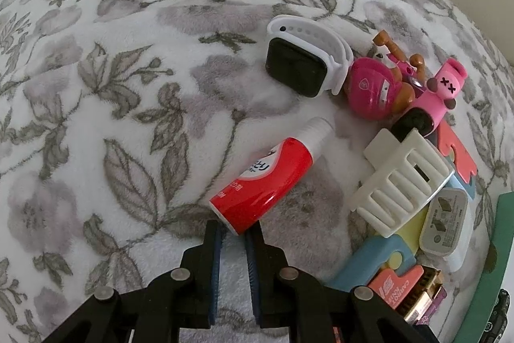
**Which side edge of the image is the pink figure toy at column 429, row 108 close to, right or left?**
right

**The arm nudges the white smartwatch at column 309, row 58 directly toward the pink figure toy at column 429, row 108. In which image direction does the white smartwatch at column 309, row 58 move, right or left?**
right

